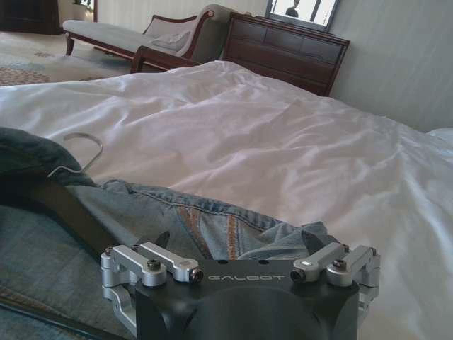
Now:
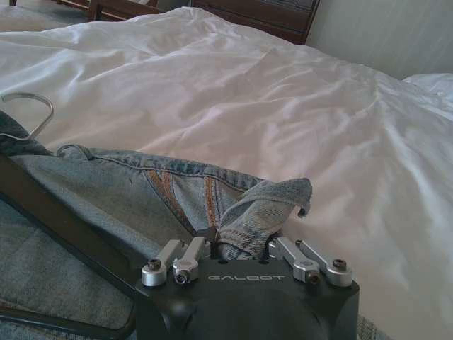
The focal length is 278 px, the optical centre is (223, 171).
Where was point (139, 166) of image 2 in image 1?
[170, 202]
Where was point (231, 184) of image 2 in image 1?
[251, 224]
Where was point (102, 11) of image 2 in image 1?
[144, 61]
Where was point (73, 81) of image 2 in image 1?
[118, 123]
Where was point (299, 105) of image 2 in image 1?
[319, 153]
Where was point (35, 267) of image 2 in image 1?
[78, 282]
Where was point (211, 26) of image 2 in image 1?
[241, 78]
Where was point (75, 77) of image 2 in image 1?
[120, 120]
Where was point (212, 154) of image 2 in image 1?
[235, 195]
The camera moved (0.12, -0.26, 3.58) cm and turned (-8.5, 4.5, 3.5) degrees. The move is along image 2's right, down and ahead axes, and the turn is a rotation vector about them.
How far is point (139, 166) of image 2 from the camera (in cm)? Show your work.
Same point in image 1: (170, 202)
Lens distortion: small
Corrected for the turn = (170, 202) rotated by (8.5, -4.5, -3.5) degrees = (148, 165)
Disparity in x = 148 - 139 = 9 px, too small to triangulate
Estimated depth ~ 28.3 cm
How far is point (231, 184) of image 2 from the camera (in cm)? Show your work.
Same point in image 1: (251, 224)
Lens distortion: small
Corrected for the turn = (251, 224) rotated by (8.5, -4.5, -3.5) degrees = (231, 181)
Disparity in y = 181 - 184 = -3 px, too small to triangulate
Estimated depth ~ 26.4 cm
